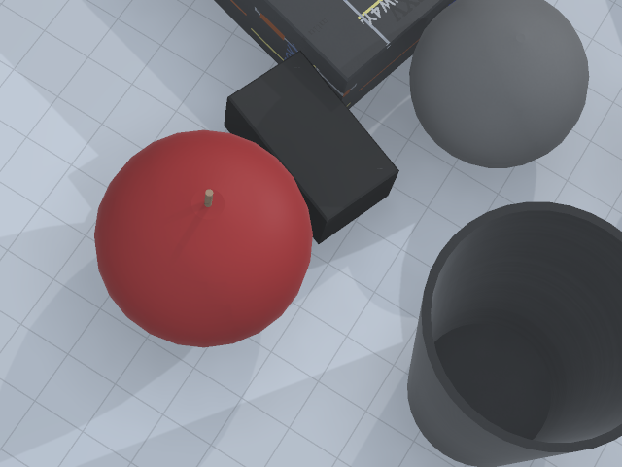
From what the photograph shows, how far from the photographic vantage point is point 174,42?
0.561 meters

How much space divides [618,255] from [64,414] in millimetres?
205

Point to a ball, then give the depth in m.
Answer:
(499, 81), 0.499 m

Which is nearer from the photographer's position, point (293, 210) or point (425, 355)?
point (425, 355)

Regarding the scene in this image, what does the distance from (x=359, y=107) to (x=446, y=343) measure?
10.3 centimetres

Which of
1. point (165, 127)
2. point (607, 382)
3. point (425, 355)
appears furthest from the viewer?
point (165, 127)

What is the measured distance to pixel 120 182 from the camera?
1.569 feet

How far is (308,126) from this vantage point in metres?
0.524

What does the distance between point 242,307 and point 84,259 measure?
8.5cm

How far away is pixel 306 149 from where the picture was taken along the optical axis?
0.521 meters

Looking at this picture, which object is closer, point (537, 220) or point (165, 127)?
point (537, 220)

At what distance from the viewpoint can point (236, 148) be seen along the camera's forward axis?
47.9 centimetres

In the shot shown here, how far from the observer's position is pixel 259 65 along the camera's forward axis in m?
0.561

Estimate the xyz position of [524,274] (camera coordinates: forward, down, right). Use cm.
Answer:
(49.2, 1.5, 7.5)

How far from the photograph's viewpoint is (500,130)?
0.507m

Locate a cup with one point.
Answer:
(521, 338)

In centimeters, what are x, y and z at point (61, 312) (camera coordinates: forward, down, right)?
(51.8, 2.9, -9.3)

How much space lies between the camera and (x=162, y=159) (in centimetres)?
47.3

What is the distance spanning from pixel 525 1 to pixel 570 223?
100mm
